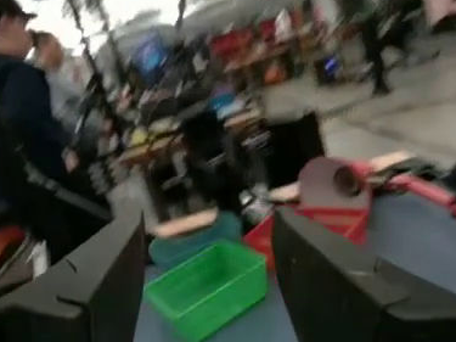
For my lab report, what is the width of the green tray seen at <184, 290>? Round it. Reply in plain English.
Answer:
Close to 0.16 m.
